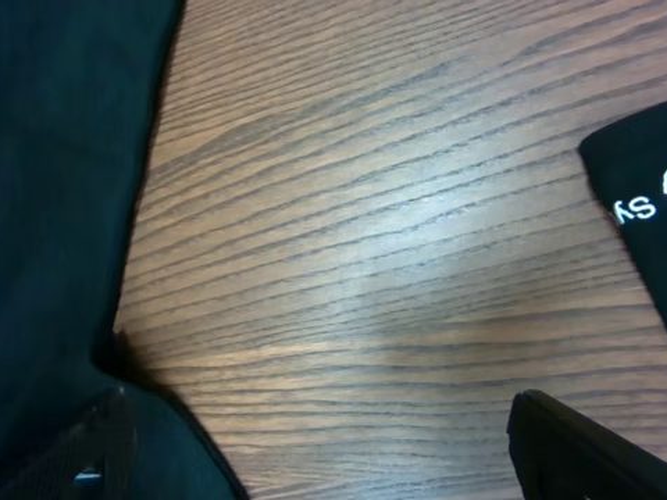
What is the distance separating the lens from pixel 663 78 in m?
0.188

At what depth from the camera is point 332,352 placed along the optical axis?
22.8 centimetres

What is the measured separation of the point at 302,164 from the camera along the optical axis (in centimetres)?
23.1

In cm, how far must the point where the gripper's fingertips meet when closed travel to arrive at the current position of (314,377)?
13.9

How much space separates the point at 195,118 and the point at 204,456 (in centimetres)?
18.6

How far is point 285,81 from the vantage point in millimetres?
233

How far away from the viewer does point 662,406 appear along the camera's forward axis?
0.190 meters

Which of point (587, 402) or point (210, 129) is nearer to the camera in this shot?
point (587, 402)

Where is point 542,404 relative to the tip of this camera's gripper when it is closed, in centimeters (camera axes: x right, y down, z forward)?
(4.2, -0.6, -1.1)

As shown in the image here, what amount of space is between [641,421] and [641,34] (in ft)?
0.535

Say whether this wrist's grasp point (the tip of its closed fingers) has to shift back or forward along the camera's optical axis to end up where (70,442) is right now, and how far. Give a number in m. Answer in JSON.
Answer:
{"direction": "back", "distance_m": 0.024}

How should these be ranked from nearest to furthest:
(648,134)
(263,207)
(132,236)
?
1. (648,134)
2. (263,207)
3. (132,236)

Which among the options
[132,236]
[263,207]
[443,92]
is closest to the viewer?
[443,92]

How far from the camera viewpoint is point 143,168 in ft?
0.845

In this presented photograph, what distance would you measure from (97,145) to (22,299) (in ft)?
0.304

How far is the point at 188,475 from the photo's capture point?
0.237 meters

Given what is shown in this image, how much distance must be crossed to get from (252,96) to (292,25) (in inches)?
1.64

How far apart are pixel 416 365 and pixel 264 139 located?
0.138 meters

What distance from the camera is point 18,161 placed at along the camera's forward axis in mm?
231

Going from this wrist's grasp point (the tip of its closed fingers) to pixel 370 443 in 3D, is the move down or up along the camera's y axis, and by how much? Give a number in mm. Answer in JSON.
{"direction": "down", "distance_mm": 61}

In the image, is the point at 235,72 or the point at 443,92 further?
the point at 235,72

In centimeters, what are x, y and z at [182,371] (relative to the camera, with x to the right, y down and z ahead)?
(-8.5, 6.8, 25.1)

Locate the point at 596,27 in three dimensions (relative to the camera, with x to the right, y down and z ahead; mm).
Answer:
(113, -96, 195)

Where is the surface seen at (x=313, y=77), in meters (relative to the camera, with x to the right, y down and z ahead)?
(-0.010, -0.088, 0.229)

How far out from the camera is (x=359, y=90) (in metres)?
0.223

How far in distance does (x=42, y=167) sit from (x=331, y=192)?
0.157 metres
